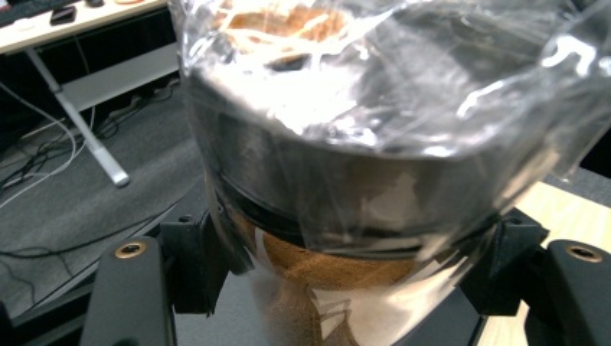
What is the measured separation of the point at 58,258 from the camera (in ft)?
4.189

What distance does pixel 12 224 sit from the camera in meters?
1.414

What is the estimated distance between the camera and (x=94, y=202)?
4.877 feet

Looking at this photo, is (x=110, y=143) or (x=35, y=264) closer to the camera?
(x=35, y=264)

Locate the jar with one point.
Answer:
[360, 179]

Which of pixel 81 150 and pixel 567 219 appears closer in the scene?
pixel 567 219

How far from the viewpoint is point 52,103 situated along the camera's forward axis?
5.547 feet

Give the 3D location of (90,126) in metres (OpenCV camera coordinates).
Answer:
(-1.242, -0.271, 1.788)

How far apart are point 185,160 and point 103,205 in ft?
1.420

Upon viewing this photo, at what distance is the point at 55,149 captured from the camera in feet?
5.848

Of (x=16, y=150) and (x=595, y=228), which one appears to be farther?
(x=16, y=150)

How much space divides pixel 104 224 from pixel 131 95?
3.190ft

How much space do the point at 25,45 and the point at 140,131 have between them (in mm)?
659

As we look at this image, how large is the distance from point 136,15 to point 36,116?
793 mm

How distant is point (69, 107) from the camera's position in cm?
157.5

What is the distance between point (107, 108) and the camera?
1.900 m

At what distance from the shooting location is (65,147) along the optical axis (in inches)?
70.26

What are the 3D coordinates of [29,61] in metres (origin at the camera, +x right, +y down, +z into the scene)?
(-1.361, -0.552, 1.531)
